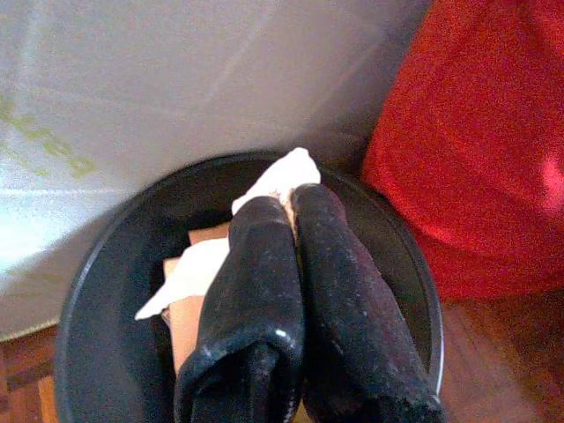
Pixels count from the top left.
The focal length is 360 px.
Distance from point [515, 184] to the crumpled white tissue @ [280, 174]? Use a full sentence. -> Taking depth into account, the crumpled white tissue @ [280, 174] and point [515, 184] are 162 mm apart.
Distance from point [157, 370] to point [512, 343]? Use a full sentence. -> Taking depth into account, point [512, 343] and point [157, 370] are 482 mm apart.
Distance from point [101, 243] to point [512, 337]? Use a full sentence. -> Taking depth into account, point [512, 337] and point [101, 243] are 552 mm apart.
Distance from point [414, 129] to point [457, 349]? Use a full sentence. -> Taking depth into account, point [457, 349] and point [414, 129] are 412 mm apart.
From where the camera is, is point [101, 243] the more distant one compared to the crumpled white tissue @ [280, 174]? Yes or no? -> yes
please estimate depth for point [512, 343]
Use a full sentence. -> Point [512, 343] sits 511 mm from the camera.
